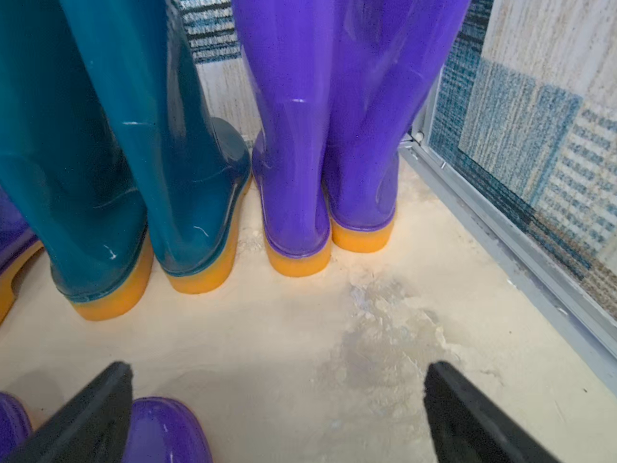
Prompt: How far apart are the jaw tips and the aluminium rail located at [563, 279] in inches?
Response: 12.6 inches

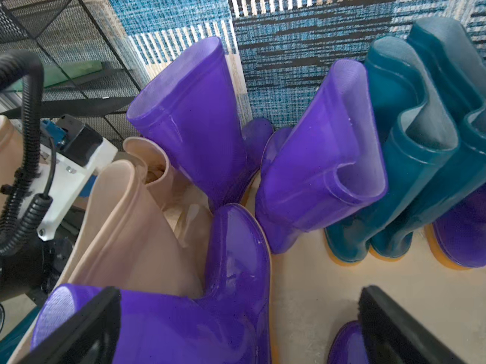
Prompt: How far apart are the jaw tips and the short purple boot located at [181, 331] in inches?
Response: 5.8 inches

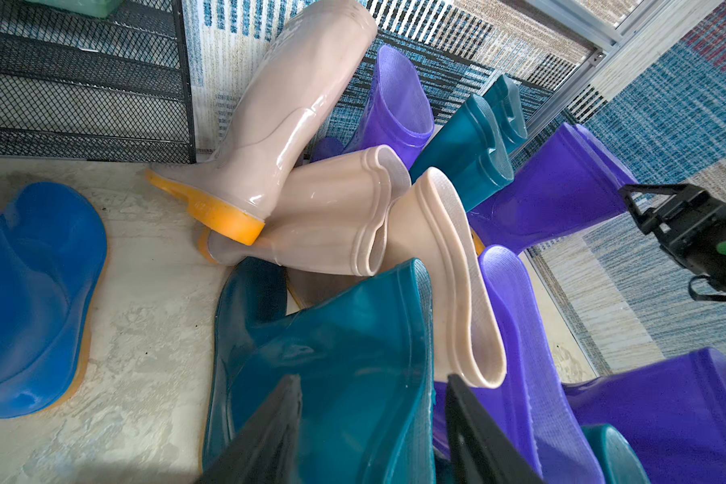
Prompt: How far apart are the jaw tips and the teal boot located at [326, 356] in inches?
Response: 5.9 inches

